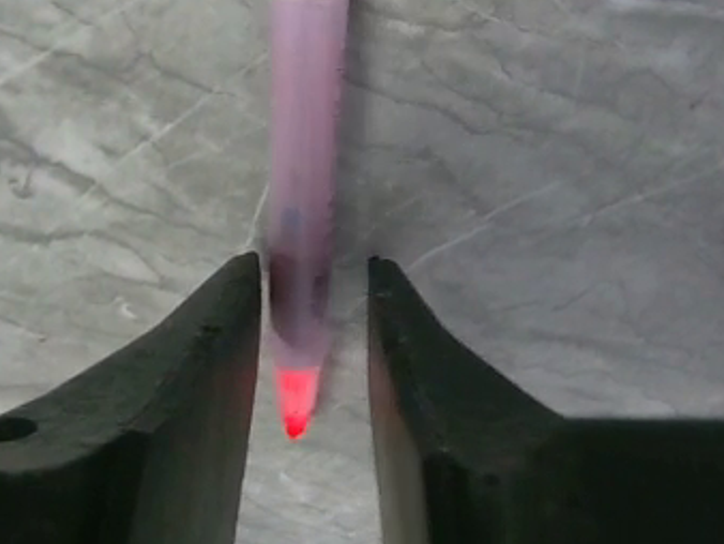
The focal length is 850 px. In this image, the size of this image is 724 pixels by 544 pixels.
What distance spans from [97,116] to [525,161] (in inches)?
2.82

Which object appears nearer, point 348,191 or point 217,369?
point 217,369

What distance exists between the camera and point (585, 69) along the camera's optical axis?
0.416 ft

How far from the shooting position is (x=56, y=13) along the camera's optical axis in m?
0.125

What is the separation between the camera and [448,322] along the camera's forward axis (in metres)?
0.164

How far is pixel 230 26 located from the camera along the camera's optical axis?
0.411 ft

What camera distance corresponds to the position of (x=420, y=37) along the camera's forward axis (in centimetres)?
12.5

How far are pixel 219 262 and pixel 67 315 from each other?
36 millimetres

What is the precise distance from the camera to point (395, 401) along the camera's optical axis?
3.53 inches

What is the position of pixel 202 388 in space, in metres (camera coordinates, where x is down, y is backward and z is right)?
(0.012, -0.092, -0.017)

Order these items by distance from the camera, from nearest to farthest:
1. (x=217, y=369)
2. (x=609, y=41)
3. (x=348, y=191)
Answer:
(x=217, y=369)
(x=609, y=41)
(x=348, y=191)

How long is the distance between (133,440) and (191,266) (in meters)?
0.087

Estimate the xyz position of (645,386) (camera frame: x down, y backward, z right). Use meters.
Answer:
(0.022, -0.173, 0.057)

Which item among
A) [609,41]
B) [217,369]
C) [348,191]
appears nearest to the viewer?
[217,369]

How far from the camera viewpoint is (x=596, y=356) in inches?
6.63

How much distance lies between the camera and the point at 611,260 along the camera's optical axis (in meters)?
0.152

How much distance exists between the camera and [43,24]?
127mm

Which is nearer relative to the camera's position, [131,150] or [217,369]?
[217,369]

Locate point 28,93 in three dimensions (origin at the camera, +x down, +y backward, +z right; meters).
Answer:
(-0.030, -0.135, -0.055)

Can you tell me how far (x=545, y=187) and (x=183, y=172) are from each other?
0.062 meters

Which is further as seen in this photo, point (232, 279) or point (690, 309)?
point (690, 309)

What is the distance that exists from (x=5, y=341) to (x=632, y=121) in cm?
13.1

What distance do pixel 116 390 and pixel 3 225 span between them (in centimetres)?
8.0
